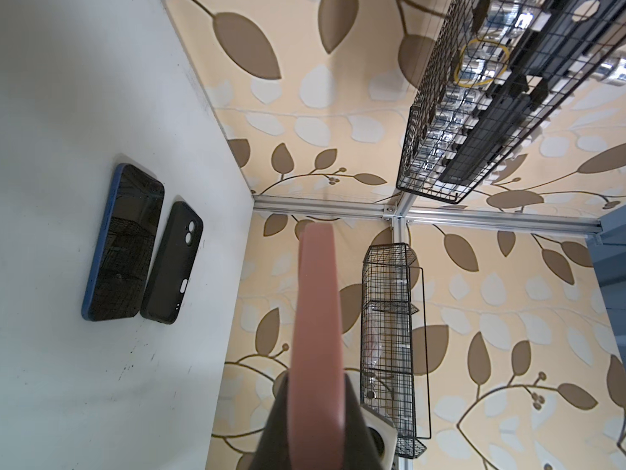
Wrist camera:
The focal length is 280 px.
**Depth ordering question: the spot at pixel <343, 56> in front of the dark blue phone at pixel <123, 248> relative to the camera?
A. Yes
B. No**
B. No

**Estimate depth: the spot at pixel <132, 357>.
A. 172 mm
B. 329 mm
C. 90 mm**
B. 329 mm

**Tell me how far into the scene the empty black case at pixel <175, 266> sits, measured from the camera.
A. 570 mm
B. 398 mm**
B. 398 mm

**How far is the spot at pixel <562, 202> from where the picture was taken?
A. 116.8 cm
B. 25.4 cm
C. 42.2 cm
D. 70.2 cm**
D. 70.2 cm

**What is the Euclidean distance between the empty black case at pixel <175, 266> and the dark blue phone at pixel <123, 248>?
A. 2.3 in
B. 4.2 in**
B. 4.2 in

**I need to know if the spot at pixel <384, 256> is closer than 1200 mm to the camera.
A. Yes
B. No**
A. Yes

